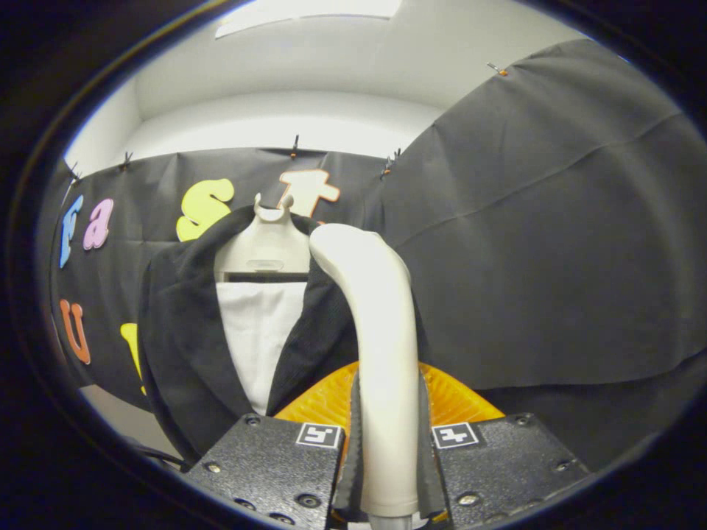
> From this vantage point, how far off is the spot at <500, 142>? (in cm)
31.5 cm
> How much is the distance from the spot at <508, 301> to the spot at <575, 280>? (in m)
0.118 m
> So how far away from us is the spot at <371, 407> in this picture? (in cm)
8.9 cm
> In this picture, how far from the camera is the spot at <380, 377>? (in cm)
9.9 cm
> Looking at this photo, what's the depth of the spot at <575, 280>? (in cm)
20.4 cm
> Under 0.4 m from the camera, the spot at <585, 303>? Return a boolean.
true
